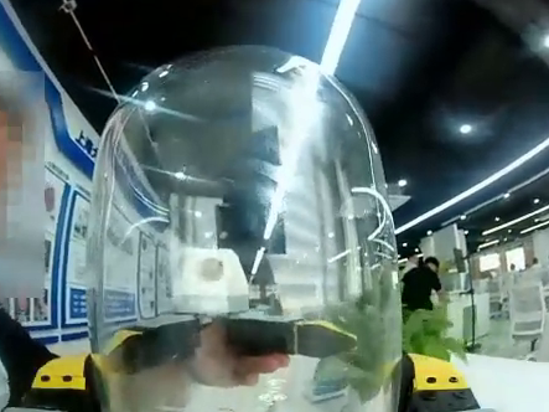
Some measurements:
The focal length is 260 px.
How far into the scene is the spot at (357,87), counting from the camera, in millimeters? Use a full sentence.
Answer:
From where the picture was taken, the spot at (357,87) is about 2248 mm away.
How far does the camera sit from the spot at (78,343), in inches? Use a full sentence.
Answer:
The camera sees the spot at (78,343) at a depth of 57.8 in.
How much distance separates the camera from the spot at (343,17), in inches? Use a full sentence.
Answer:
The spot at (343,17) lies at roughly 51.1 in from the camera.
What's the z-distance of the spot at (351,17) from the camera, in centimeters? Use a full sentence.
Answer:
The distance between the lens and the spot at (351,17) is 129.1 cm.
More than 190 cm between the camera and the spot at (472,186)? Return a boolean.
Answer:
True
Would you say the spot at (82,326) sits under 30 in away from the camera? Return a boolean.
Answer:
False
